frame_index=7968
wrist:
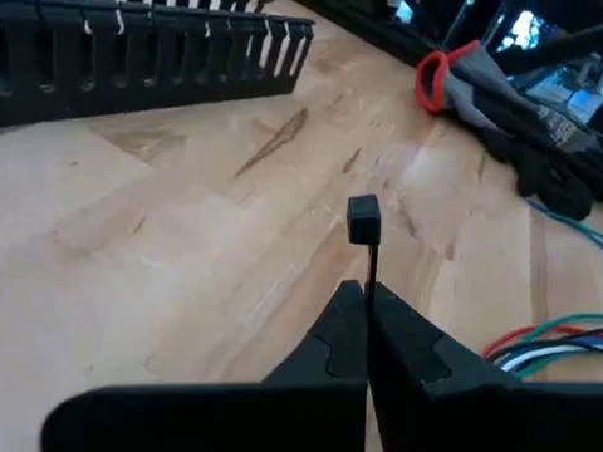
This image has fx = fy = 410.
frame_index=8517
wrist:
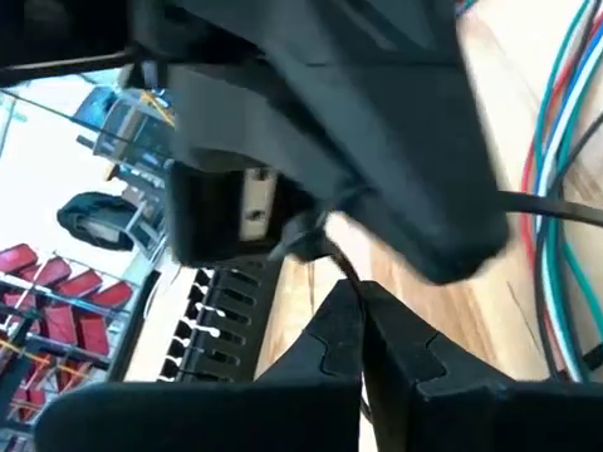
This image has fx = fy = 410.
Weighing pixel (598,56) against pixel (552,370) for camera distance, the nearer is pixel (552,370).
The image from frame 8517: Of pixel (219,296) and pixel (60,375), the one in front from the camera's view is pixel (219,296).
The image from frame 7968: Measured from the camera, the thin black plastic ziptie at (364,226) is 93 mm away.
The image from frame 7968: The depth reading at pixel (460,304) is 179 mm.
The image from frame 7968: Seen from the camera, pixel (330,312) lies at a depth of 83 mm.
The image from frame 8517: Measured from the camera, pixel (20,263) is 3247 mm away.
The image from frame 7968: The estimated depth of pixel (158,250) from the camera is 144 mm.
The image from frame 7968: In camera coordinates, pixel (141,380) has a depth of 110 mm.
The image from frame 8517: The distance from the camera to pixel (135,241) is 3404 mm.
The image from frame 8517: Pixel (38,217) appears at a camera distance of 3309 mm.
